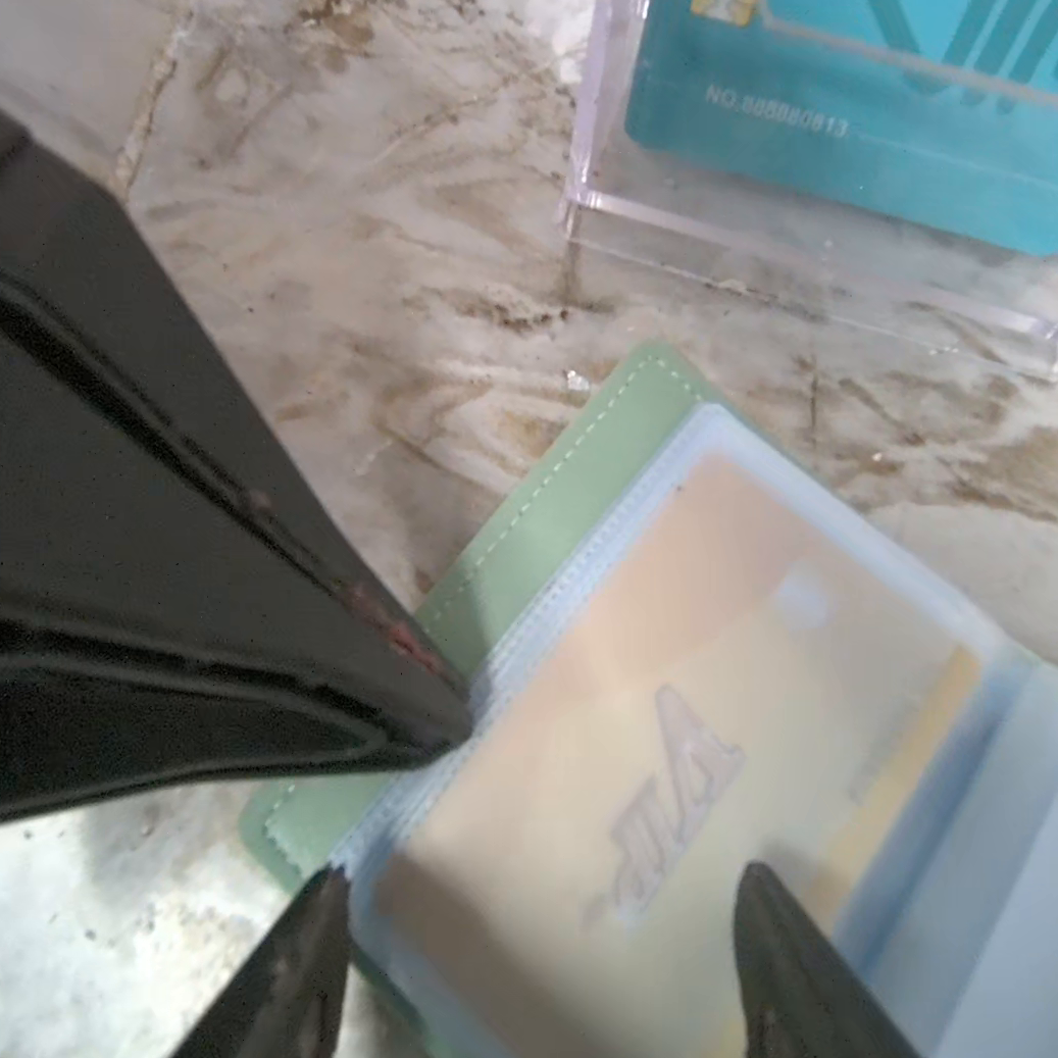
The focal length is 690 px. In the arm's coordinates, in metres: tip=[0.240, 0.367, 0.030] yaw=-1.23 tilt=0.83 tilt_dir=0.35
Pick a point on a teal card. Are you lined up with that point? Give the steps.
Teal card: at (901, 120)
Where the gripper would land if lowered vertically: (534, 900)
Gap right in the image: about 0.067 m
Gap up in the image: about 0.120 m
Image right, in the arm's axes = (cos(yaw), sin(yaw)) = (cos(-1.23), sin(-1.23)) = (0.334, -0.942)
Image up, in the arm's axes = (-sin(yaw), cos(yaw)) = (0.942, 0.334)
Move = gap right * image right + gap up * image up = 0.067 * (0.334, -0.942) + 0.120 * (0.942, 0.334) = (0.135, -0.023) m
New position = tip + move = (0.240, 0.367) + (0.135, -0.023) = (0.375, 0.344) m
Length of the move = sqrt(0.135^2 + (-0.023)^2) = 0.137 m
Lined up (within 0.02 m)? 0.137 >= 0.02, so no
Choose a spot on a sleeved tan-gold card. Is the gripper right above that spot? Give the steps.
Sleeved tan-gold card: at (585, 736)
Where the gripper would land if lowered vertically: (534, 900)
Gap right in the image: about 0.007 m
Gap up in the image: about 0.021 m
Image right, in the arm's axes = (cos(yaw), sin(yaw)) = (cos(-1.23), sin(-1.23)) = (0.334, -0.942)
Image up, in the arm's axes = (-sin(yaw), cos(yaw)) = (0.942, 0.334)
Move = gap right * image right + gap up * image up = 0.007 * (0.334, -0.942) + 0.021 * (0.942, 0.334) = (0.022, 0.000) m
New position = tip + move = (0.240, 0.367) + (0.022, 0.000) = (0.262, 0.367) m
Length of the move = sqrt(0.022^2 + 0.000^2) = 0.022 m
Lined up (within 0.02 m)? 0.022 >= 0.02, so no
